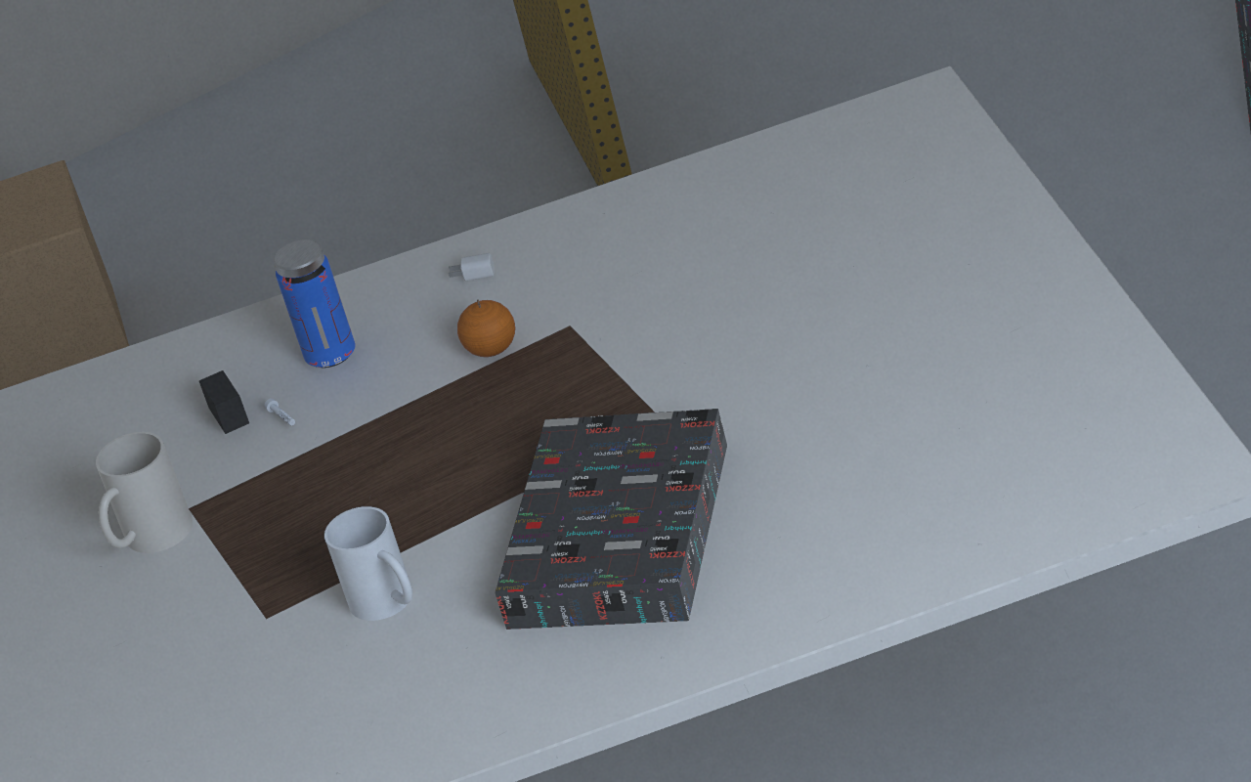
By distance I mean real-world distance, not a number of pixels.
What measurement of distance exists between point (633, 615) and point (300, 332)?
26.36 inches

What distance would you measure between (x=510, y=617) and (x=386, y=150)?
2.597m

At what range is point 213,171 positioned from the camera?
590.5cm

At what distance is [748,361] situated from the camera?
3.639m

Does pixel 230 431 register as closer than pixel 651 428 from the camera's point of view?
No

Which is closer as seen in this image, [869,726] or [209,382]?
[209,382]

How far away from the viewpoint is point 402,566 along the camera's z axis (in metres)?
3.360

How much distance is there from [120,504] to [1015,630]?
1.446 m

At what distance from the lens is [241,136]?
5983mm

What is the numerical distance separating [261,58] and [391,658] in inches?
117.50

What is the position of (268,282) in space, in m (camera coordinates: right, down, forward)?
(-0.615, -0.186, 5.574)

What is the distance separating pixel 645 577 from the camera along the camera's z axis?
129.75 inches

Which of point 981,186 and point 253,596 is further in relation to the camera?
point 981,186

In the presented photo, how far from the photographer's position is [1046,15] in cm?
572.5

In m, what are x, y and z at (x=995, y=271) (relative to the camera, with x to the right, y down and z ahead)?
(0.420, -0.136, 3.674)

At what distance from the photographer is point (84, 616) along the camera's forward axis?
3.528 m

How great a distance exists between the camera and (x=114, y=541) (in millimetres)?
3551

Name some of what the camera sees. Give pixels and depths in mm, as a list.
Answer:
- jar (314, 304): 3743 mm
